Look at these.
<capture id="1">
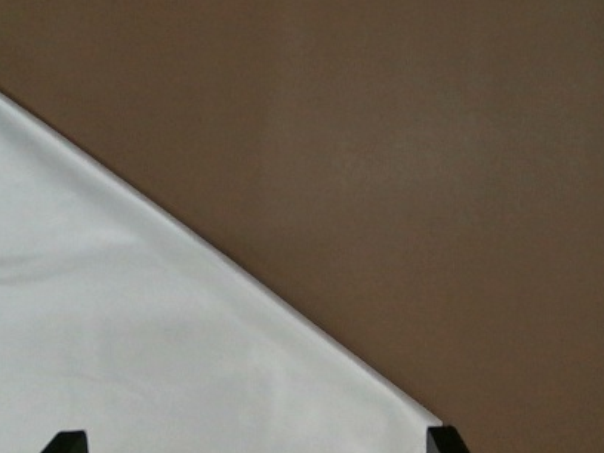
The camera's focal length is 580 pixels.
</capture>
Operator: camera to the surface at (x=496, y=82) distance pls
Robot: 458mm.
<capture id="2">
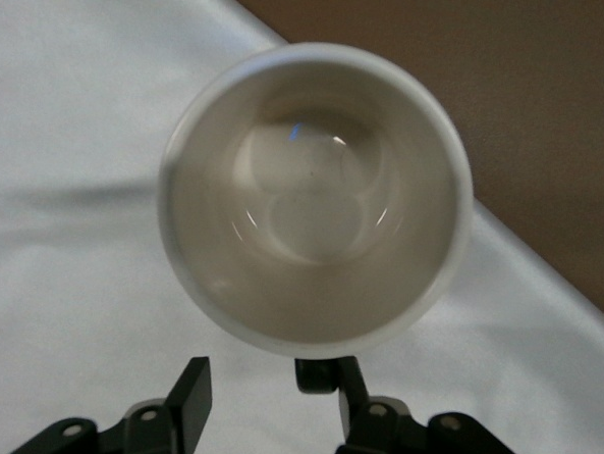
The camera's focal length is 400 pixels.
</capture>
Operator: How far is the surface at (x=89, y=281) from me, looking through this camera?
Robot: 229mm.
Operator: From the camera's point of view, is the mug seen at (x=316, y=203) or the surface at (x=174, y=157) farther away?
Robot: The mug seen at (x=316, y=203).
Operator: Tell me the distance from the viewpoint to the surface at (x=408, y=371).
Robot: 233mm.
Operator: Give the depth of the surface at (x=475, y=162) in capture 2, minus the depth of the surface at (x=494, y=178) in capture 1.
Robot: -246mm.
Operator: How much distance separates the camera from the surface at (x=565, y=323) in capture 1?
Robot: 472mm.
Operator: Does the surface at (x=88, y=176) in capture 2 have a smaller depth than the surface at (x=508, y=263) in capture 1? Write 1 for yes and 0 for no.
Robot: 1
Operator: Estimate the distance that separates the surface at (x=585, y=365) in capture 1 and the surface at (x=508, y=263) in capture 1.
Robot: 110mm.
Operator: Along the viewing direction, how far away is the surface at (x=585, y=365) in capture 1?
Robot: 475mm.
